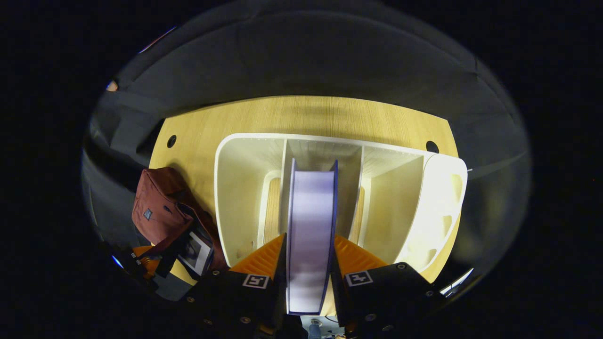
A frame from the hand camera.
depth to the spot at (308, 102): 13.8 in
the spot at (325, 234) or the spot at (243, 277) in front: the spot at (243, 277)
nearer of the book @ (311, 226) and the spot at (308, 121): the book @ (311, 226)
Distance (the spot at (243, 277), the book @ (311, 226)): 2.8 in
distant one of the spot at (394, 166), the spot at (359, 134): the spot at (359, 134)
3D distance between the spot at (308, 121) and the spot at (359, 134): 4.9 in
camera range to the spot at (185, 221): 10.2 in
